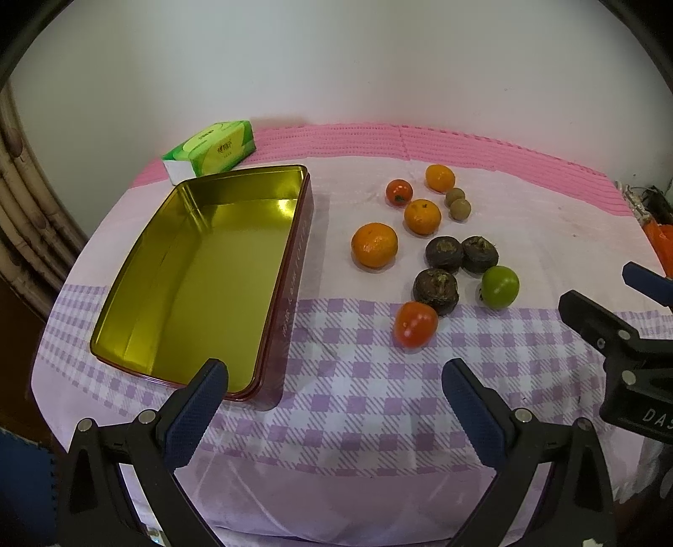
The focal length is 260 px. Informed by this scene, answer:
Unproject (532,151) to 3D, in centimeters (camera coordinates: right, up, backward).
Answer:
(42.9, 29.4, -38.5)

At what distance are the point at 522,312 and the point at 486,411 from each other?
17.8 cm

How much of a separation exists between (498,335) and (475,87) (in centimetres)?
45.5

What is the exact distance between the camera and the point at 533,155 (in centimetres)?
36.9

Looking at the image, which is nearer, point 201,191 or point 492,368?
point 492,368

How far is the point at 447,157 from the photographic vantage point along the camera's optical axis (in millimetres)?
351

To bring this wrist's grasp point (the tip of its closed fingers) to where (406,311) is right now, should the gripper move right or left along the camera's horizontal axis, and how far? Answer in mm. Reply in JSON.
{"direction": "right", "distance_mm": 51}

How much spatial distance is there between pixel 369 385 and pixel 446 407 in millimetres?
59

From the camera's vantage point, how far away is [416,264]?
231 millimetres

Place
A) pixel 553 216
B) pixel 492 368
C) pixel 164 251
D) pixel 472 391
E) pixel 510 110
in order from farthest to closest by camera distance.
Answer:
pixel 510 110
pixel 553 216
pixel 164 251
pixel 492 368
pixel 472 391

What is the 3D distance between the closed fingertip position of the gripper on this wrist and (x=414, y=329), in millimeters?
70

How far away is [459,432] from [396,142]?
41.5 cm

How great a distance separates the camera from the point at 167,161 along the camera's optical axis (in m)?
0.315

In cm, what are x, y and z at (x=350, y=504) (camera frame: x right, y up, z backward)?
(1.0, -14.2, -12.4)

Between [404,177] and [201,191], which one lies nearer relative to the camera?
[201,191]

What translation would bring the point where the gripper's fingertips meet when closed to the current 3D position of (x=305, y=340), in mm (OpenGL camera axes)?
(-23, -7, -66)

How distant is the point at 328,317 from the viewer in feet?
0.675

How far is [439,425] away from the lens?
5.95 inches

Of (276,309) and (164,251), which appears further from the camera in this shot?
(164,251)

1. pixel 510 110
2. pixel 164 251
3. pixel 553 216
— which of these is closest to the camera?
pixel 164 251

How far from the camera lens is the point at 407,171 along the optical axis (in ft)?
1.062

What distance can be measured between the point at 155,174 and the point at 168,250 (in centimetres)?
31.5

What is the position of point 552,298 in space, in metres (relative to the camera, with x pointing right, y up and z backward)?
(0.225, -0.013, -0.199)

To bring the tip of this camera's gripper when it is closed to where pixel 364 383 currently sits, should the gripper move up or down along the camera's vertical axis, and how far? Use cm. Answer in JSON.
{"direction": "down", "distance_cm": 3.4}

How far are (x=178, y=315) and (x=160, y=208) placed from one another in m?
0.126

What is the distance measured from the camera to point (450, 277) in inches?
7.79

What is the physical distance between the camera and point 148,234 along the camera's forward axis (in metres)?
0.215
